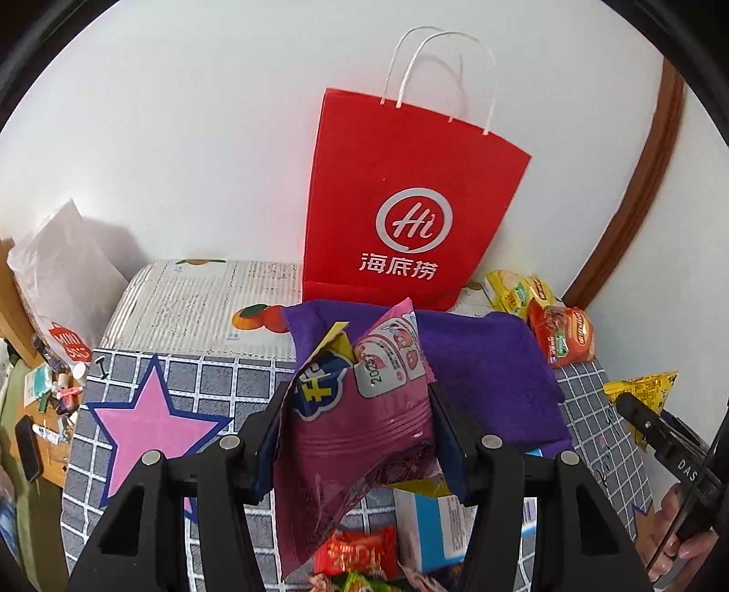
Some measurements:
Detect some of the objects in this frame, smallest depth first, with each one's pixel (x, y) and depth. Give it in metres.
1. blue white box: [434, 533]; 0.165 m
2. red paper bag: [405, 201]; 0.263 m
3. purple cloth: [492, 368]; 0.364 m
4. red bread package: [565, 335]; 0.381 m
5. yellow food package: [511, 293]; 0.431 m

